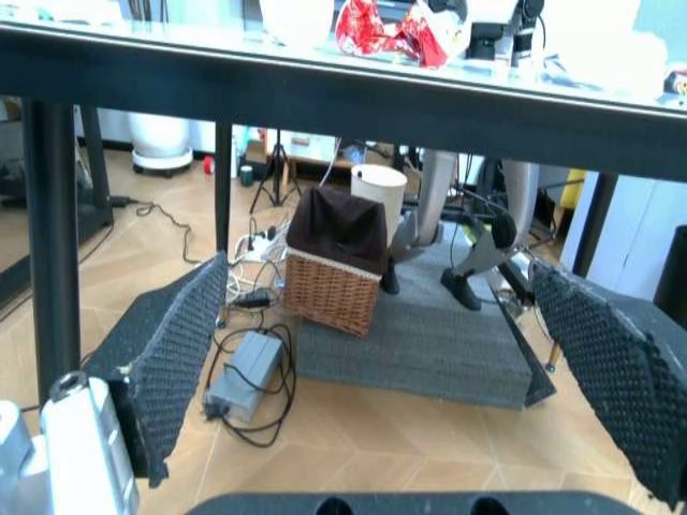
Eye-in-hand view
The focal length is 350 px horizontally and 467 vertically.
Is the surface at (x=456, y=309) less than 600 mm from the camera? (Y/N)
N

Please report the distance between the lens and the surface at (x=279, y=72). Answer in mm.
About 286 mm

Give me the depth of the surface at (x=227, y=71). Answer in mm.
About 287 mm

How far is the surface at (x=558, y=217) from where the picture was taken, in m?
About 2.096 m

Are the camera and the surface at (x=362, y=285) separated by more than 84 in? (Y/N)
N

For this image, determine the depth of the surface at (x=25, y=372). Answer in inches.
About 41.4 in

